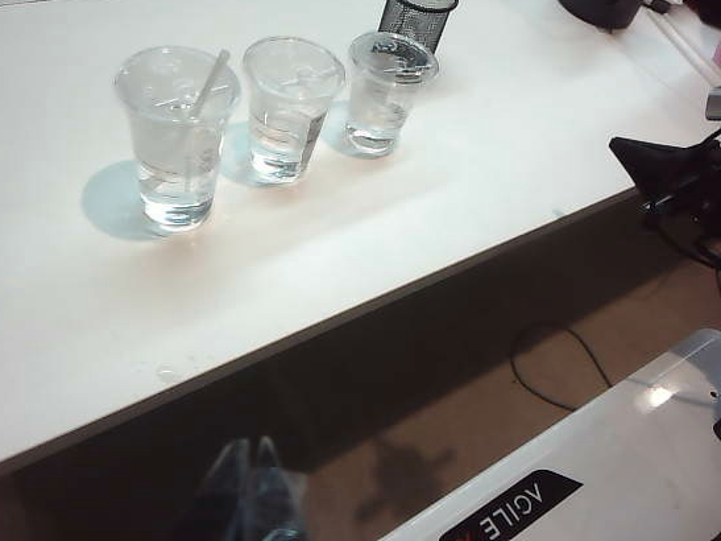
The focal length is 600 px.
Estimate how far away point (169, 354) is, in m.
0.48
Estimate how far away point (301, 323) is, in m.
0.53
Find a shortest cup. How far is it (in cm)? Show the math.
Pixel: (394, 65)
Endpoints: (348, 138), (406, 37)
Size in the image = √((406 - 348)² + (138 - 37)²) = 116 px
True size ≈ 12.4 cm
Depth = focal length × true size / size in the image = 600 × 12.4 / 116 = 64.1 cm
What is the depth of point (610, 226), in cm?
170.2
